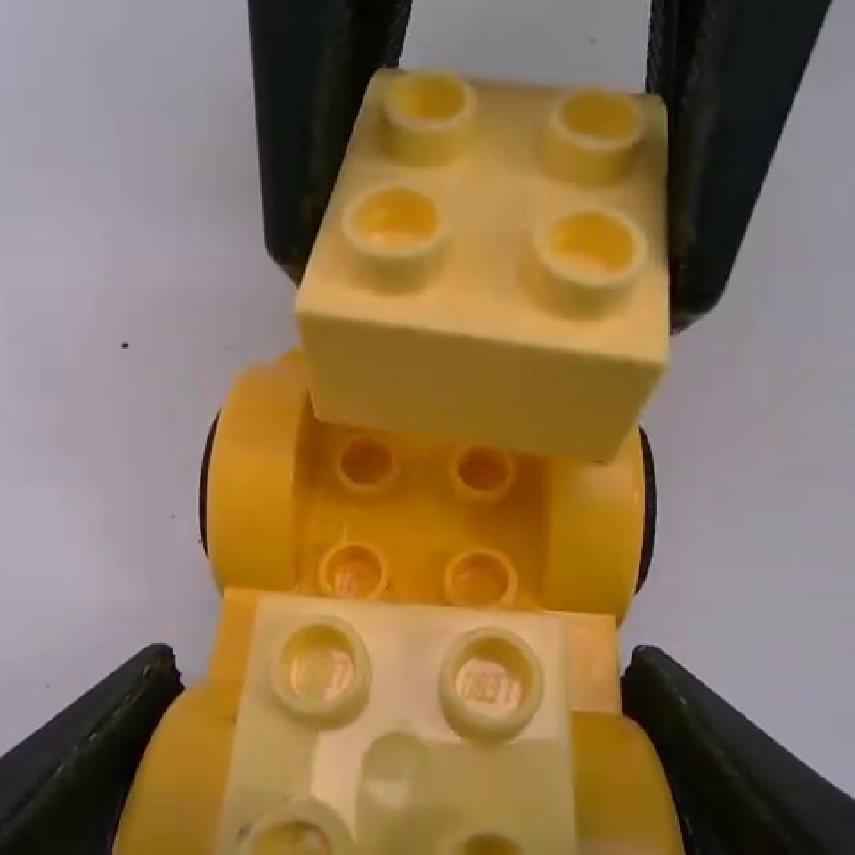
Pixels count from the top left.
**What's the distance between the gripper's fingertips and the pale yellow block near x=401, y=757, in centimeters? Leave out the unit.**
3.0

